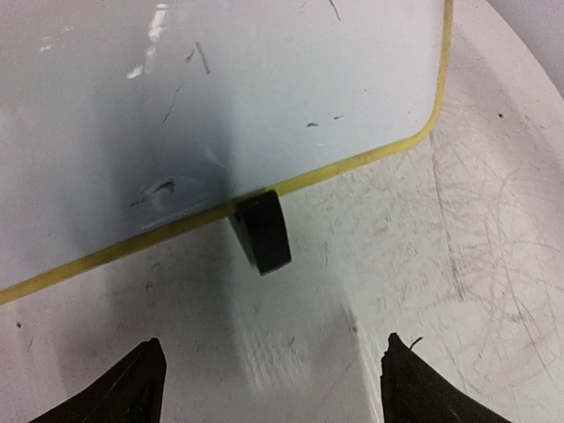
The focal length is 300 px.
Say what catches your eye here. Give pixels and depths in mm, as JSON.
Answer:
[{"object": "clip", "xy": [262, 231], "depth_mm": 97}]

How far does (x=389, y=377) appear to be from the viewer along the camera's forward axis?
86 millimetres

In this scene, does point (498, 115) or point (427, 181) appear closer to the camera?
point (427, 181)

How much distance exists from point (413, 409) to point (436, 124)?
0.537 ft

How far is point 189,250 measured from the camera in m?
0.120

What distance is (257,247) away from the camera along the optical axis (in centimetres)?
10.0

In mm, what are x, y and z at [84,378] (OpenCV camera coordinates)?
(-79, 72, 93)

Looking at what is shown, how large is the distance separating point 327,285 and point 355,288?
0.044 feet

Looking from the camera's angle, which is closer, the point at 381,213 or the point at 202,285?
the point at 202,285

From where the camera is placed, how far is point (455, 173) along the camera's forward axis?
0.521 ft

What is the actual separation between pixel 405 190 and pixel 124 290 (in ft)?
0.468

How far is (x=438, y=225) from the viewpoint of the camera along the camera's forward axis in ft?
0.472

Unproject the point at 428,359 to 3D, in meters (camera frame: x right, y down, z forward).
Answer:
(0.074, 0.074, 0.118)

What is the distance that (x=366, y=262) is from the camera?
131mm

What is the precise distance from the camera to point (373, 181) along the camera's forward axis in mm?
146

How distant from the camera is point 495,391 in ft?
0.378

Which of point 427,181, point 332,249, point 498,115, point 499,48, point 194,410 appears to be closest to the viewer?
point 194,410

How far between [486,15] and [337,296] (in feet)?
1.366
